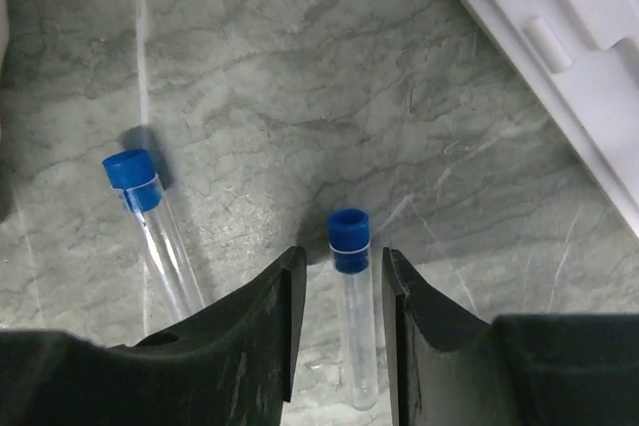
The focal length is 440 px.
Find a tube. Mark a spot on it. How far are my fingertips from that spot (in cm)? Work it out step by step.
Where the fingertips would meet: pixel (343, 259), depth ≈ 14.9 cm
Tube: pixel (348, 221), depth ≈ 14.3 cm
Ahead = object depth - fingertip depth = 14.3 - 14.9 = -0.6 cm
Right of the fingertips ≈ 0.2 cm
Down from the fingertips ≈ -1.3 cm
Total distance = √(ahead² + right² + down²) = √((-0.6)² + 0.2² + (-1.3)²) = 1.4 cm
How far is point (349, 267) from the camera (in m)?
0.143
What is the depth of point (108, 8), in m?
0.118
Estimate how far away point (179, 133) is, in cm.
13.3
